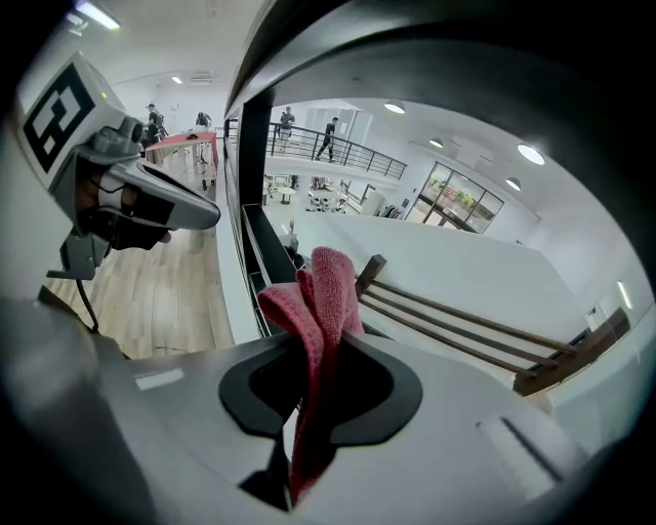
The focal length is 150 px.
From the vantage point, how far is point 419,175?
540.7 cm

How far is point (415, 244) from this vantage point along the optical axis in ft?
4.150

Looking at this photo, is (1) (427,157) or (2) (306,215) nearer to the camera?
(2) (306,215)

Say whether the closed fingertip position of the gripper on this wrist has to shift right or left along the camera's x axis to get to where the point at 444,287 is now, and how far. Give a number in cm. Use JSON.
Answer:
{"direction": "right", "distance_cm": 95.6}

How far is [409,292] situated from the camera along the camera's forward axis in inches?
53.25

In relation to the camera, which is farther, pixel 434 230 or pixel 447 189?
pixel 447 189

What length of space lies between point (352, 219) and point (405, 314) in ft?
4.081

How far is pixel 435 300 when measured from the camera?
1144 mm

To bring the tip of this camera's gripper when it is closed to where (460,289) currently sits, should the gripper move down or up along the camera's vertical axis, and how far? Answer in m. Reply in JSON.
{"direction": "down", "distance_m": 0.210}

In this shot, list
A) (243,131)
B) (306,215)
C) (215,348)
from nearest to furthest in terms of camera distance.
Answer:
(243,131) < (215,348) < (306,215)

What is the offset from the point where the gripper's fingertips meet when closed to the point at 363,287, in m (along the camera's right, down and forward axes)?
(0.417, 0.325, 1.675)

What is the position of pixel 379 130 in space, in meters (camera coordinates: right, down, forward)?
(1.695, -4.167, 4.149)

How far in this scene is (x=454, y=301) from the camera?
100.6 centimetres

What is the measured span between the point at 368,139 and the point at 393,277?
196.69 inches

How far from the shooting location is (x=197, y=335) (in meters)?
0.563

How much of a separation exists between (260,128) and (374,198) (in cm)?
766.4

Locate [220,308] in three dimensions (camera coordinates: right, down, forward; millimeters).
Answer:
(-579, 281, 704)

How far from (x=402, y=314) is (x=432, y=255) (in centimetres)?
64.3

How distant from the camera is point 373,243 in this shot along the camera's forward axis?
1666 millimetres

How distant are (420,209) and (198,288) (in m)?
7.332

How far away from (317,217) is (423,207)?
17.922 ft

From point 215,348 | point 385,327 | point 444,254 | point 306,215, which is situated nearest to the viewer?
point 215,348

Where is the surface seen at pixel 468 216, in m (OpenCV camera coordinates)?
(5.069, -1.411, 4.336)

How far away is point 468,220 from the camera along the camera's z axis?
14.296 ft

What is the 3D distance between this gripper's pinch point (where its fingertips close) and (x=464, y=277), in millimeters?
1334

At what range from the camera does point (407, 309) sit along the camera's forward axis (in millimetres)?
1339

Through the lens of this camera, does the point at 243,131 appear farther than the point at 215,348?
No
